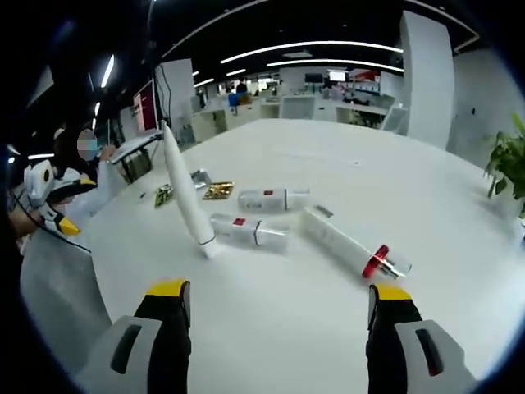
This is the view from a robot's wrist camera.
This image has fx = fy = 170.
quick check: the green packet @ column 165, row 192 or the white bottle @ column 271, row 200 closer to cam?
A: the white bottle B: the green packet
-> A
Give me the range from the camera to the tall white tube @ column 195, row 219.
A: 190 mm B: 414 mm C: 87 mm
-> A
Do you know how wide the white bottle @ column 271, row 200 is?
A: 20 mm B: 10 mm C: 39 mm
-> C
